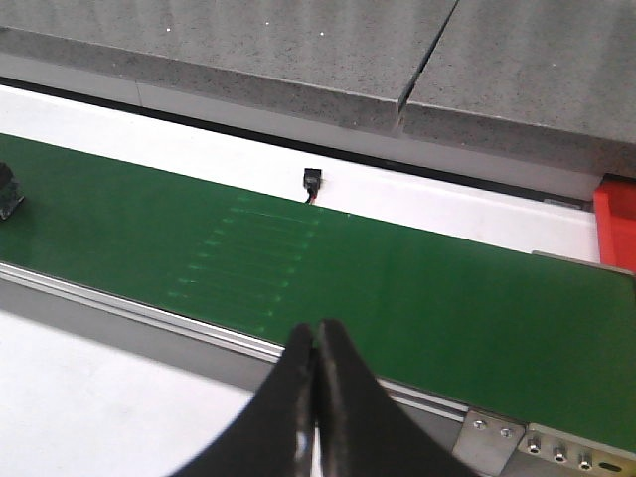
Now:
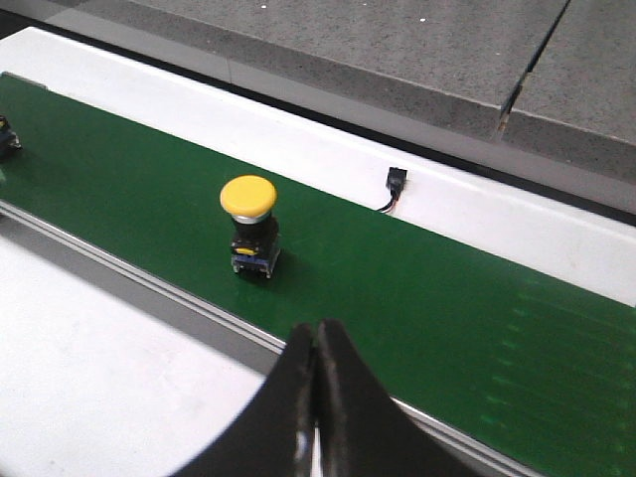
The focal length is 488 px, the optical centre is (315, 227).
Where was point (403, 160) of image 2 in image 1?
[317, 162]
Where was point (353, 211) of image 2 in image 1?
[269, 202]
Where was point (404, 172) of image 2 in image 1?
[319, 171]
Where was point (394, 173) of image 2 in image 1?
[309, 173]
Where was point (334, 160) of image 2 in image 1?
[251, 167]
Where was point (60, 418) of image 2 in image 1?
out of view
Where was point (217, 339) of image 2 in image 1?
[141, 342]
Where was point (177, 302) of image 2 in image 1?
[94, 308]
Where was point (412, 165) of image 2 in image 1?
[326, 165]
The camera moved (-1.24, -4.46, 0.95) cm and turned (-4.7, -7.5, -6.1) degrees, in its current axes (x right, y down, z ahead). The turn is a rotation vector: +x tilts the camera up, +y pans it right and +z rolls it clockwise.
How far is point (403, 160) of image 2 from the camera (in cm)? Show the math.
Same point in image 1: (317, 162)
Lens distortion: small
Corrected for the turn = (317, 162) rotated by (4.7, 7.5, 6.1) degrees = (391, 124)
Parallax in y = 124 − 160 = -36 px
Pixels from centre = 124 − 227 = -103 px
Depth = (focal length × move down − pixels from centre × move ahead) ÷ parallax = (488 × (-4.46) − (-103) × 0.95) ÷ (-36) = (-2176.48 − (-97.85)) ÷ (-36) = -2078.63 ÷ (-36) = 57.7 cm
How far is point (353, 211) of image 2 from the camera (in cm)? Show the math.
Same point in image 1: (269, 202)
Lens distortion: small
Corrected for the turn = (269, 202) rotated by (4.7, 7.5, 6.1) degrees = (338, 160)
Parallax in y = 160 − 211 = -51 px
Pixels from centre = 160 − 227 = -67 px
Depth = (focal length × move down − pixels from centre × move ahead) ÷ parallax = (488 × (-4.46) − (-67) × 0.95) ÷ (-51) = (-2176.48 − (-63.65)) ÷ (-51) = -2112.83 ÷ (-51) = 41.4 cm
